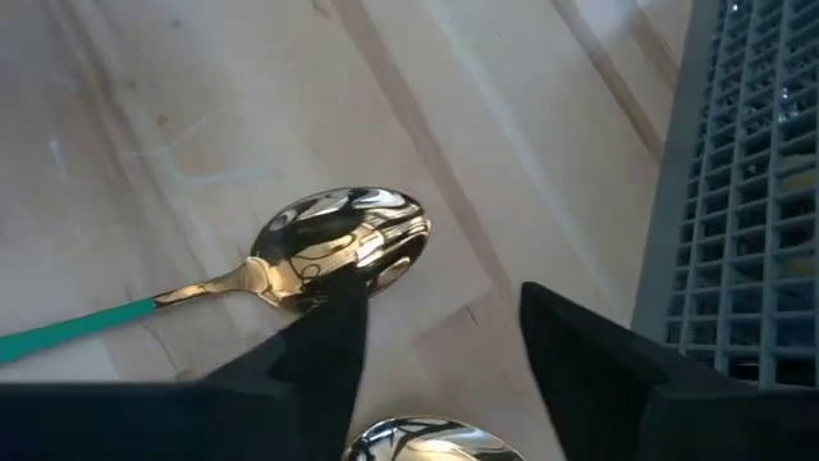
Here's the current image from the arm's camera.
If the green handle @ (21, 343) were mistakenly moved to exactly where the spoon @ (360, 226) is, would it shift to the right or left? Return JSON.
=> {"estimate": "right"}
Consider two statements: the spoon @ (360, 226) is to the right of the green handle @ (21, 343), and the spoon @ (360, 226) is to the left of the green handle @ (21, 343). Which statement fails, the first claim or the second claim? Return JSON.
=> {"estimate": "the second claim"}
